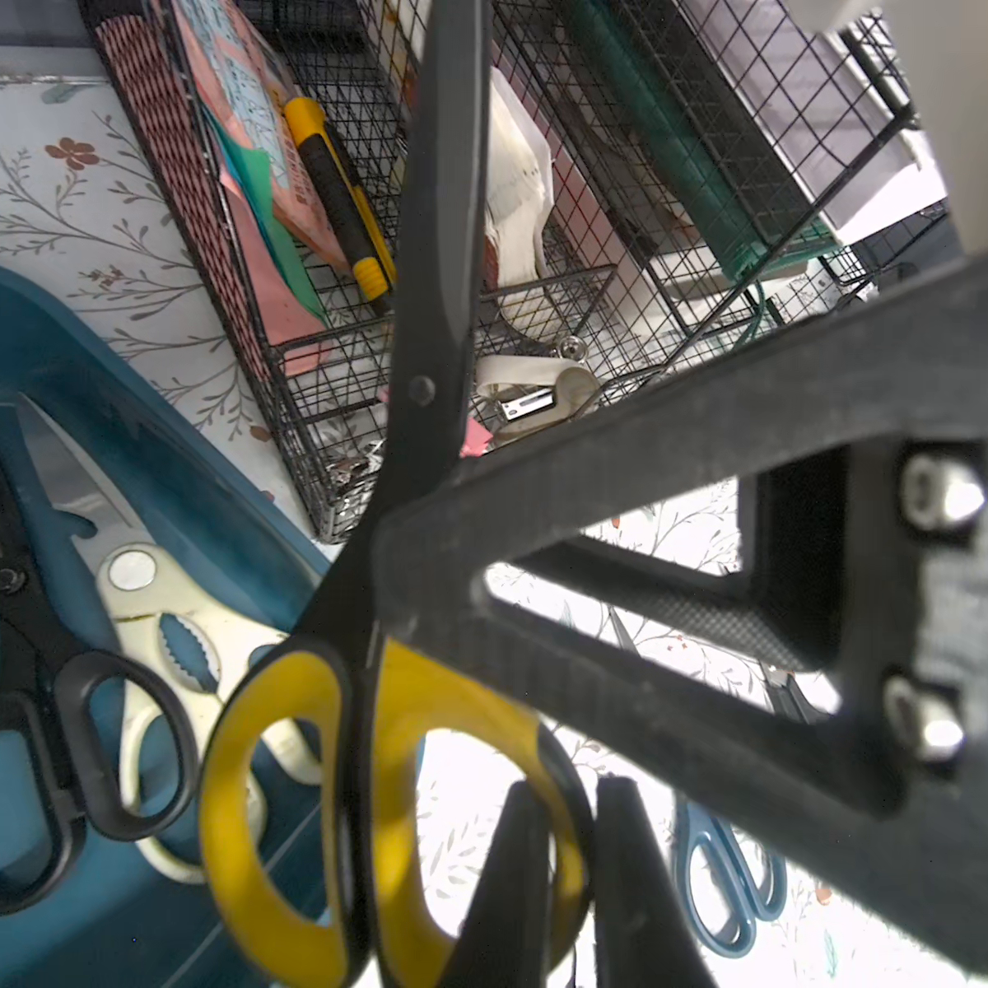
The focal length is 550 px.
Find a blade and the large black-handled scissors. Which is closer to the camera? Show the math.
Blade: pixel (80, 488), depth ~ 22.1 cm
Large black-handled scissors: pixel (52, 670), depth ~ 19.6 cm
Comparison: 19.6 < 22.1
Answer: large black-handled scissors
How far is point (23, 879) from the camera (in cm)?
18.2
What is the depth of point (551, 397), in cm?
31.0
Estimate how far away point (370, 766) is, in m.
0.089
